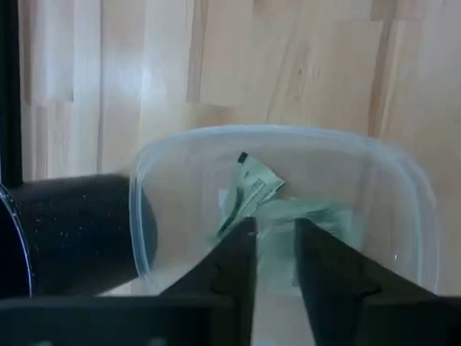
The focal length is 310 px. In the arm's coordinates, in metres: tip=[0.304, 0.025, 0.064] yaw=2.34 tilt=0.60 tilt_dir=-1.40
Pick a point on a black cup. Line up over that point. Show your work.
Black cup: at (45, 231)
Spot straight below the gripper: (324, 211)
Error right in the picture ≈ -0.133 m
Error up in the picture ≈ -0.011 m
Picture right, in the arm's axes = (cos(yaw), sin(yaw)) = (cos(2.34), sin(2.34)) = (-0.696, 0.718)
Picture up, in the arm's axes = (-sin(yaw), cos(yaw)) = (-0.718, -0.696)
Move = error right × picture right + error up × picture up = -0.133 × (-0.696, 0.718) + (-0.011) × (-0.718, -0.696) = (0.100, -0.088) m
New position = tip + move = (0.304, 0.025) + (0.100, -0.088) = (0.404, -0.063) m
Length of the move = √(0.100² + (-0.088)²) = 0.133 m
Lined up before the move (within 0.02 m)? 0.133 ≥ 0.02, so no
